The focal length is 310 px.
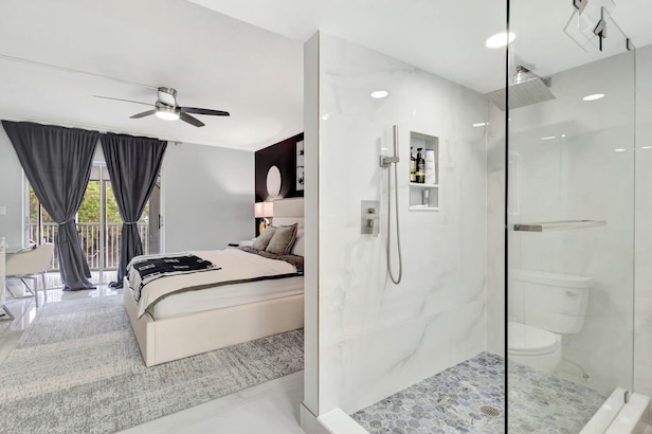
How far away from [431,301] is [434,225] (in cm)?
53

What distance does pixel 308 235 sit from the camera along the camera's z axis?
1.75 meters

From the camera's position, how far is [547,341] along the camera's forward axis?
4.22ft

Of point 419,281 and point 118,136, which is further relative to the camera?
point 118,136

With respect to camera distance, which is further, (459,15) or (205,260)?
(205,260)

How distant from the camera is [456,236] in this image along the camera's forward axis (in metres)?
2.38

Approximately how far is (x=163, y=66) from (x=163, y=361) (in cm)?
249

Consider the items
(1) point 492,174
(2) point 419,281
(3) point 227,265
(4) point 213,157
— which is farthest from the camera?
(4) point 213,157

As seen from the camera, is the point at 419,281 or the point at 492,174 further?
the point at 492,174

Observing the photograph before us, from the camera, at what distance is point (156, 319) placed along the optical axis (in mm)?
2452

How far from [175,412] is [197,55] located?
2.61m

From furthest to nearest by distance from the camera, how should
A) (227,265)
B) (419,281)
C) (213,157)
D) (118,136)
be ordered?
(213,157) > (118,136) > (227,265) > (419,281)

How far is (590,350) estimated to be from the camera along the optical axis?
60.8 inches

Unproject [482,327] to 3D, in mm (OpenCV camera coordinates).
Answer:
(1302, 924, 2588)

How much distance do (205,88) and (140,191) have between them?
2738 millimetres

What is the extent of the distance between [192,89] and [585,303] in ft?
12.0

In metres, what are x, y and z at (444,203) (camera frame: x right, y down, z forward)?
(0.87, -0.10, 2.29)

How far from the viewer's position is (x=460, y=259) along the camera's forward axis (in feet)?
7.92

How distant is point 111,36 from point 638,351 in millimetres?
4038

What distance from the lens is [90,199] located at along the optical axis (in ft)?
16.6

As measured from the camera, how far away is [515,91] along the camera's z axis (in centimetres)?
119

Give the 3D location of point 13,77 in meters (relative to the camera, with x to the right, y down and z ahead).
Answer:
(-3.02, -1.34, 2.97)

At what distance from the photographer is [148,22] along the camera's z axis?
82.5 inches
